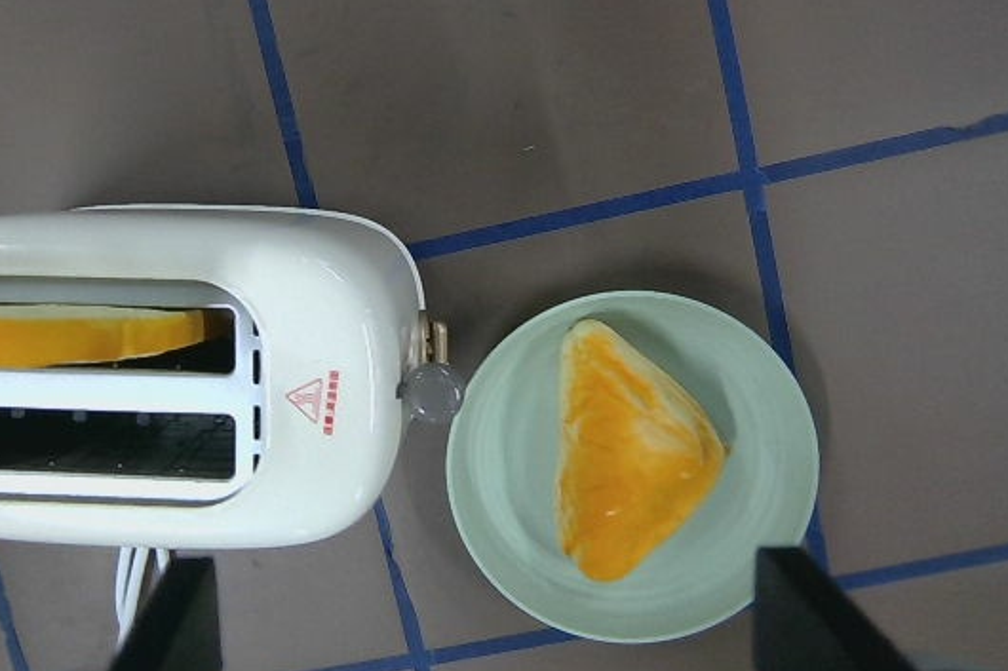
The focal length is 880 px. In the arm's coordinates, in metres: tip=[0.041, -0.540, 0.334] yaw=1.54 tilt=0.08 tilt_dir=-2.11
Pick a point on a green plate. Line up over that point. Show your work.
Green plate: at (697, 582)
Where the gripper would land: (478, 309)
Offset right in the picture ~ 0.120 m
Offset up in the picture ~ -0.157 m
Picture right, in the arm's axes = (cos(yaw), sin(yaw)) = (cos(1.54), sin(1.54)) = (0.031, 1.000)
Picture up, in the arm's axes = (-sin(yaw), cos(yaw)) = (-1.000, 0.031)
Move = offset right * picture right + offset up * picture up = 0.120 * (0.031, 1.000) + (-0.157) * (-1.000, 0.031) = (0.161, 0.115) m
Goal = tip + move = (0.041, -0.540) + (0.161, 0.115) = (0.202, -0.425) m
Length of the move = sqrt(0.161**2 + 0.115**2) = 0.198 m
Lined up already (within 0.02 m)? 0.198 >= 0.02, so no
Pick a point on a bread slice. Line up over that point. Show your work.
Bread slice: at (641, 460)
Where the gripper would land: (478, 309)
Offset right in the picture ~ 0.080 m
Offset up in the picture ~ -0.072 m
Picture right, in the arm's axes = (cos(yaw), sin(yaw)) = (cos(1.54), sin(1.54)) = (0.031, 1.000)
Picture up, in the arm's axes = (-sin(yaw), cos(yaw)) = (-1.000, 0.031)
Move = offset right * picture right + offset up * picture up = 0.080 * (0.031, 1.000) + (-0.072) * (-1.000, 0.031) = (0.074, 0.078) m
Goal = tip + move = (0.041, -0.540) + (0.074, 0.078) = (0.115, -0.462) m
Length of the move = sqrt(0.074**2 + 0.078**2) = 0.108 m
Lined up already (within 0.02 m)? 0.108 >= 0.02, so no
